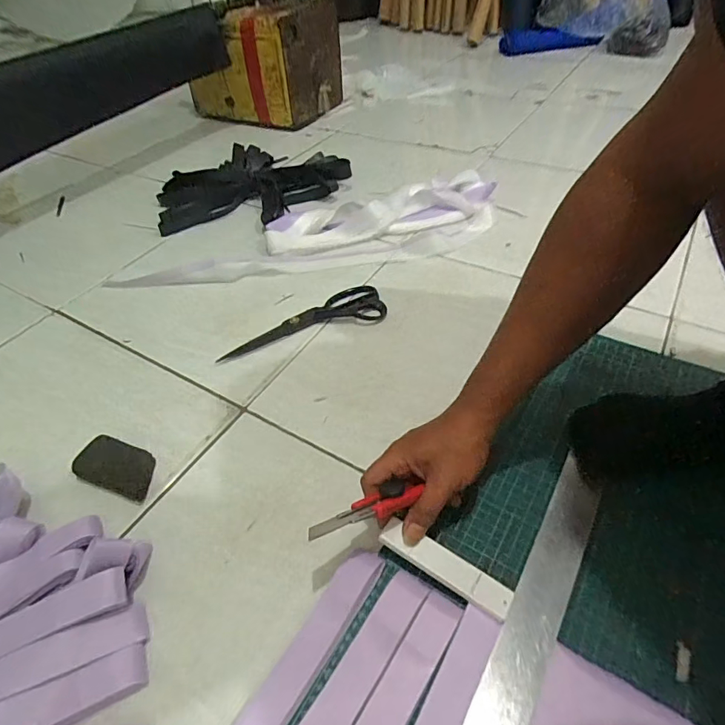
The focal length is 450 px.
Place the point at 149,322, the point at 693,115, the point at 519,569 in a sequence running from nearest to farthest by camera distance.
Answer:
the point at 693,115
the point at 519,569
the point at 149,322

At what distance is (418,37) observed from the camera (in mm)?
1902

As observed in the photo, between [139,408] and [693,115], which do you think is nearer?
[693,115]

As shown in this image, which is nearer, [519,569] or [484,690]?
[484,690]

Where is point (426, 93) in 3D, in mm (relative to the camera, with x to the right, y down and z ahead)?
(181, -774, 1332)

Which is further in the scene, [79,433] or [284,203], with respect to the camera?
[284,203]

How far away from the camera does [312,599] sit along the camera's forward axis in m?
0.38

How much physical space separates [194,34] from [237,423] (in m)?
0.98

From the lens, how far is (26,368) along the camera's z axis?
1.945 ft

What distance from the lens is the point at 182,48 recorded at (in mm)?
1035

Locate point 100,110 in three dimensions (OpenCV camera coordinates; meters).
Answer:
(-0.535, -0.512, 0.917)

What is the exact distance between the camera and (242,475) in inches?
18.50

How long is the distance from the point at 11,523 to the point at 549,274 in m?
0.53

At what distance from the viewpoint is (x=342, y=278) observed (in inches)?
27.57

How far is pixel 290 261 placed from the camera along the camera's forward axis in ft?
2.39

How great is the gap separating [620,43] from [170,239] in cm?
154.3

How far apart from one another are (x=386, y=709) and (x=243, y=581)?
0.15 meters

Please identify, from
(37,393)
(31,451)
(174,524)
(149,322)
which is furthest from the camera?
(149,322)

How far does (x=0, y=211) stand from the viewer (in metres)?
0.90

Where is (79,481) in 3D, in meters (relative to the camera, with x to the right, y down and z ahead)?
(-0.303, 0.128, 0.467)

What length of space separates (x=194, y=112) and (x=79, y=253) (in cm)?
67.5

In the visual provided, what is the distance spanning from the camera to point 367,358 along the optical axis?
58.1 cm

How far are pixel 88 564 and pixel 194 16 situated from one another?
3.660ft
